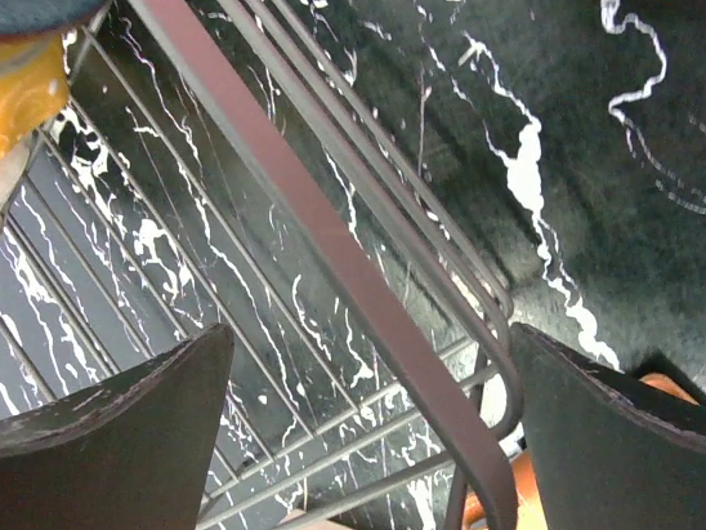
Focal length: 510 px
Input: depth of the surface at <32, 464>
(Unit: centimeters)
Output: Looks like 6.5cm.
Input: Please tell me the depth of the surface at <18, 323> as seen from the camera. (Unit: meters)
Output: Looks like 0.360m.
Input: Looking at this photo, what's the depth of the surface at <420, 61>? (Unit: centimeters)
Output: About 16.9cm.
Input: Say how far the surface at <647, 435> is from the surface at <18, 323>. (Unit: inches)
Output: approx 15.7in
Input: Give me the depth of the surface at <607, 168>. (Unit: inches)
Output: Around 5.9in.
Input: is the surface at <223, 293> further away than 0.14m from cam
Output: Yes.
